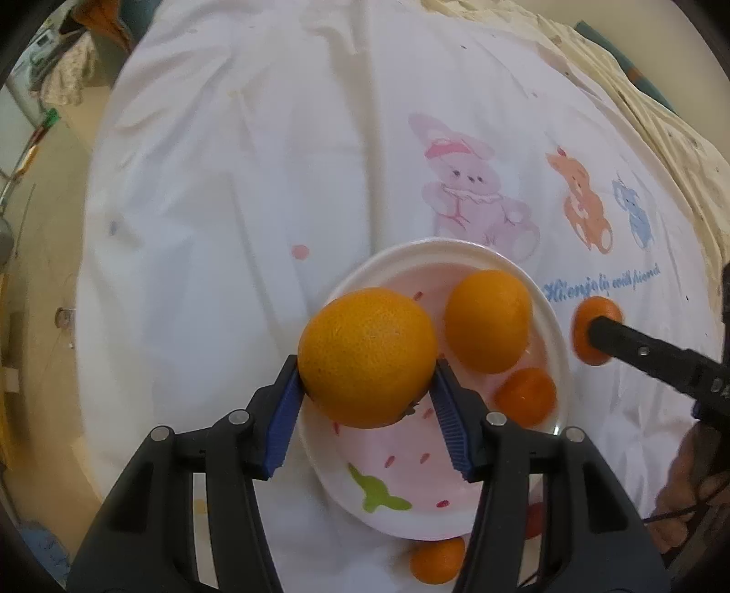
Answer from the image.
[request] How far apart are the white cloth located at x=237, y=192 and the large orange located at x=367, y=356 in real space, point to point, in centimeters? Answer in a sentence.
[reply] As the crow flies, the white cloth located at x=237, y=192 to the large orange located at x=367, y=356 is 14.4 centimeters.
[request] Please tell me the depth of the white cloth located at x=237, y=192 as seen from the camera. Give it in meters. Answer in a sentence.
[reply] The camera sees the white cloth located at x=237, y=192 at a depth of 0.165 meters.
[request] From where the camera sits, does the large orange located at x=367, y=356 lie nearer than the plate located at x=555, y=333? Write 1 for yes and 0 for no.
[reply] 1
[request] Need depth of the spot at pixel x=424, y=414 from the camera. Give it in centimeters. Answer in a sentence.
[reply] The spot at pixel x=424, y=414 lies at roughly 16.8 centimeters from the camera.
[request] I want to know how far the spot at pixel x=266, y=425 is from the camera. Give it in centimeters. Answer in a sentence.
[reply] Relative to the camera, the spot at pixel x=266, y=425 sits at a depth of 7.1 centimeters.
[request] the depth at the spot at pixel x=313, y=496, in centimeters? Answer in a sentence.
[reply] The camera sees the spot at pixel x=313, y=496 at a depth of 13.0 centimeters.
